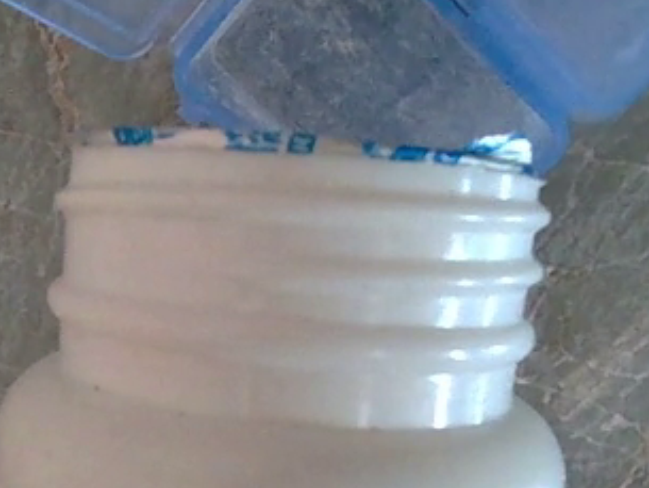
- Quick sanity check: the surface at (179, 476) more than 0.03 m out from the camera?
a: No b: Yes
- b
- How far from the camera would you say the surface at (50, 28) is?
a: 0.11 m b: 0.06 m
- a
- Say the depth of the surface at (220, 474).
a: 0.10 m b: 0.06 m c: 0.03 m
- b
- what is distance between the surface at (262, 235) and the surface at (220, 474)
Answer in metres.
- 0.02 m
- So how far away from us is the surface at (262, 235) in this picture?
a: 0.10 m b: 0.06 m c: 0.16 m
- b
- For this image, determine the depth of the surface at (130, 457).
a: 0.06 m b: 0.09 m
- a
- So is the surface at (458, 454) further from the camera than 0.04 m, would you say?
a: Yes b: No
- a
